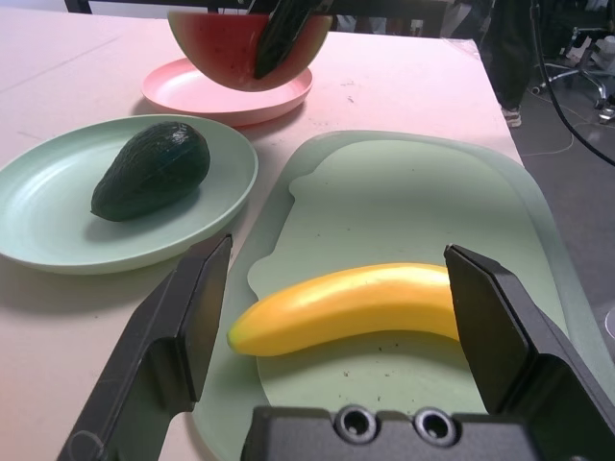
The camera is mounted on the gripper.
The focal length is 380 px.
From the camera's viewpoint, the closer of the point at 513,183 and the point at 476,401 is the point at 476,401.
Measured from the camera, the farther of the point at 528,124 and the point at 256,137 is the point at 528,124.
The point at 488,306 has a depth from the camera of 9.6 centimeters.
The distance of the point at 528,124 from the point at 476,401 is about 224.4 centimeters.
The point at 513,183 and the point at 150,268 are 29.1 centimeters apart.
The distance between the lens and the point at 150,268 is 25.4 centimeters.
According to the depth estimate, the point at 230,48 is 30.1 centimeters from the camera.
